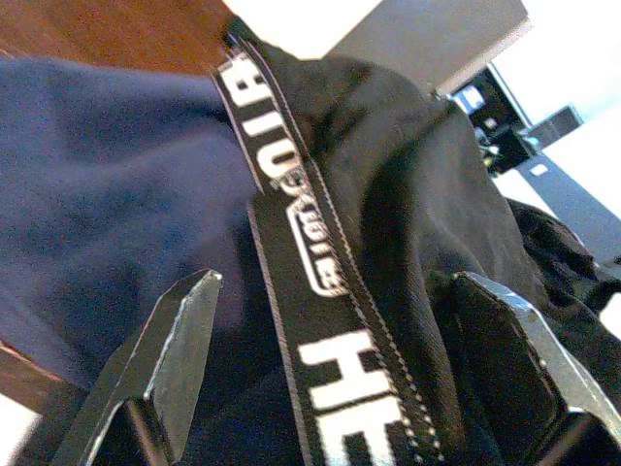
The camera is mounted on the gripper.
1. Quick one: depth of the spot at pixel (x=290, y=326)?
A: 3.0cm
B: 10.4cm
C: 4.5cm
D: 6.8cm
B
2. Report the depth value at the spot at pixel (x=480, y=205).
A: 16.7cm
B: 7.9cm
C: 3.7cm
A
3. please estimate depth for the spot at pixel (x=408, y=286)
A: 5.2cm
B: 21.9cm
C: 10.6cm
C
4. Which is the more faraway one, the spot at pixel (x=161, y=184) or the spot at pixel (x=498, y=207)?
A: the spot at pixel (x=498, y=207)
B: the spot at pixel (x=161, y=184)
A
